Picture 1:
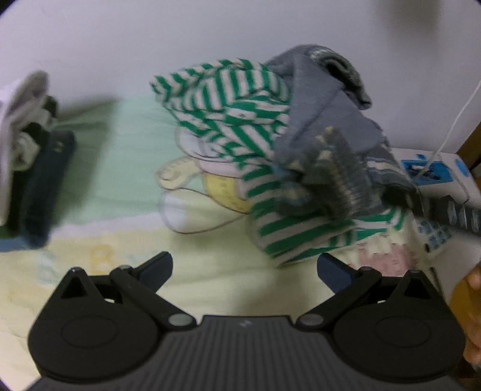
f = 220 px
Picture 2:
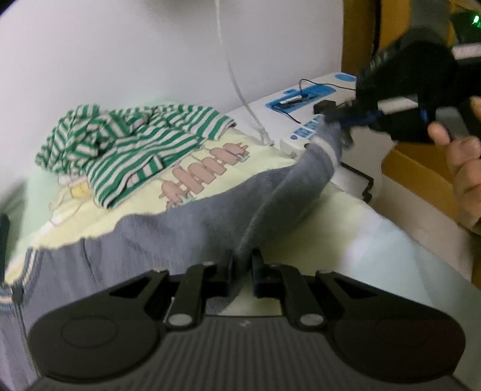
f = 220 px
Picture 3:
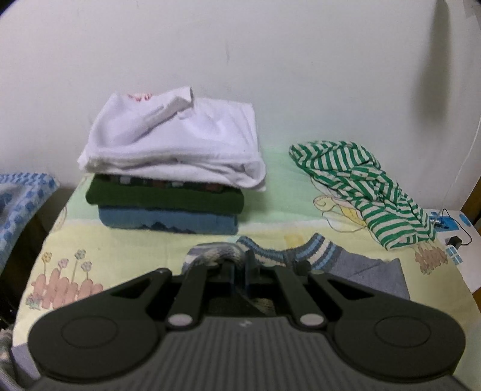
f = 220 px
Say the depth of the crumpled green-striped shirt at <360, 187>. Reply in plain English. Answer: Looking through the camera, the crumpled green-striped shirt at <360, 187> is about 41 cm away.
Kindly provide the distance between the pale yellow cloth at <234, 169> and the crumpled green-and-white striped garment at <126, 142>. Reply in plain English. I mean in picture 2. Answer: The segment joining the pale yellow cloth at <234, 169> and the crumpled green-and-white striped garment at <126, 142> has a length of 18 cm.
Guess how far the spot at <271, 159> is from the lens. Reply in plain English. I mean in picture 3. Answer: The spot at <271, 159> is at a depth of 51 cm.
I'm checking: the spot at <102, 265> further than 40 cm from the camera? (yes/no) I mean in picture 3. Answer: no
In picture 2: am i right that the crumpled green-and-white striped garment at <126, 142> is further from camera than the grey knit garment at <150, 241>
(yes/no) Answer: yes
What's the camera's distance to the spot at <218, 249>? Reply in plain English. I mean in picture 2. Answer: Along the camera's viewing axis, the spot at <218, 249> is 19 cm out.
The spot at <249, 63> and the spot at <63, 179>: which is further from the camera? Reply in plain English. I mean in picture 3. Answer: Depth comparison of the spot at <249, 63> and the spot at <63, 179>: the farther is the spot at <63, 179>.
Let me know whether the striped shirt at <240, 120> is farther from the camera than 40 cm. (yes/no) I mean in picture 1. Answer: no
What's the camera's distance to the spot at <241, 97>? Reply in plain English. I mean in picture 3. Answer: From the look of it, the spot at <241, 97> is 43 cm from the camera.
